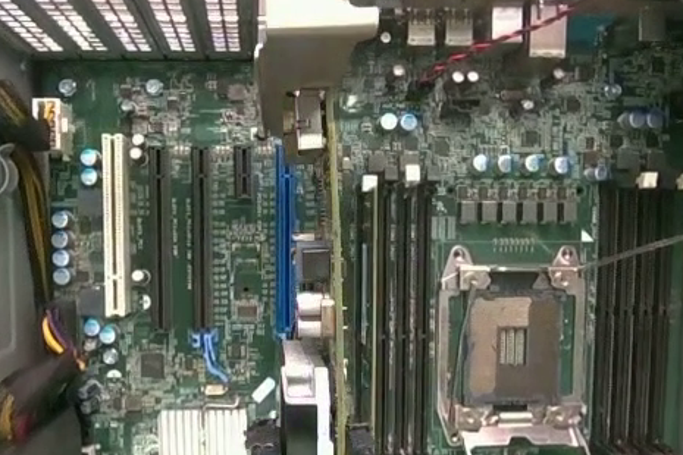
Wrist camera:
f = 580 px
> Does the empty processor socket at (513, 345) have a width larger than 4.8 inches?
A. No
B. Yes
A
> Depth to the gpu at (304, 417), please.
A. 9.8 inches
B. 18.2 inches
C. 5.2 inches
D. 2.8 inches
C
